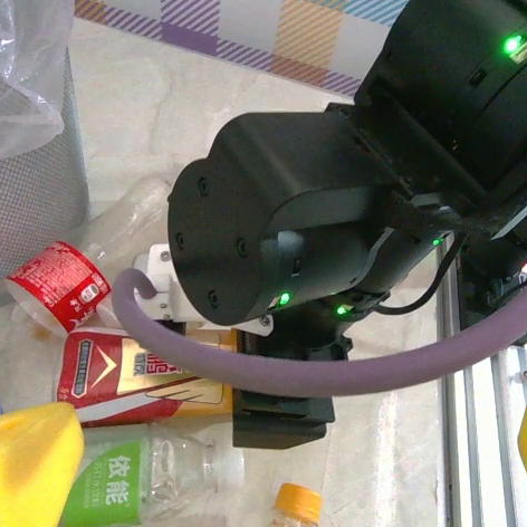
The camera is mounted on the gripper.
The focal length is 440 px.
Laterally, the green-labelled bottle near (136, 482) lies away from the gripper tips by 10 cm to the left.
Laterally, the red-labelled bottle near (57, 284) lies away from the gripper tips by 17 cm to the left.
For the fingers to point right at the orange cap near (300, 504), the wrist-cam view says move down.
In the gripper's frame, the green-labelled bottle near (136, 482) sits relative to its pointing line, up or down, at 16 cm down.
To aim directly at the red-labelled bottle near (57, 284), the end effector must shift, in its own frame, down.
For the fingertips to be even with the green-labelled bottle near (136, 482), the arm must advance 11 cm.
